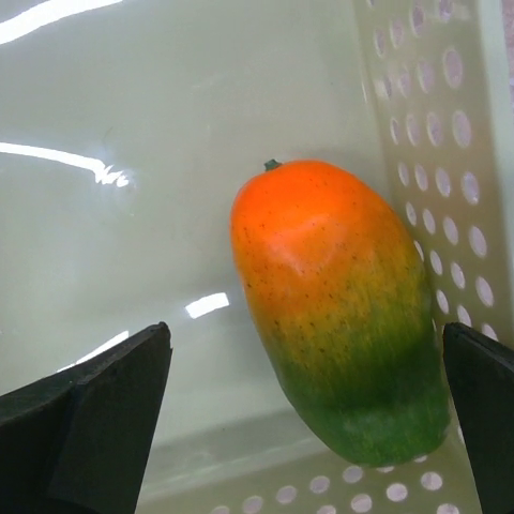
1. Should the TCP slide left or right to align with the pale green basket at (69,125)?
left
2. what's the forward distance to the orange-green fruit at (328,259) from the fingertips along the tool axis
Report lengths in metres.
0.012
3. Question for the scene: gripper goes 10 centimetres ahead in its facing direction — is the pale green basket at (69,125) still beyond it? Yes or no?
no
